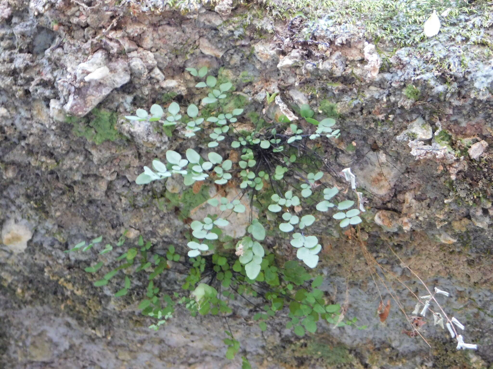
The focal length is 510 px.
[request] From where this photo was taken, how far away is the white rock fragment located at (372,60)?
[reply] About 35.0 centimeters.
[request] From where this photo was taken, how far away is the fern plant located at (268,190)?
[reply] About 42.1 centimeters.
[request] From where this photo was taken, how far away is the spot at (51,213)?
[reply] About 47.5 centimeters.
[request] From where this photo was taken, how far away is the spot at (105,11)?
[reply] About 37.4 centimeters.
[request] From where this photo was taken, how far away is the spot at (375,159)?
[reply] About 38.5 centimeters.
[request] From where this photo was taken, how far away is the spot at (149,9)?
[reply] About 37.0 centimeters.
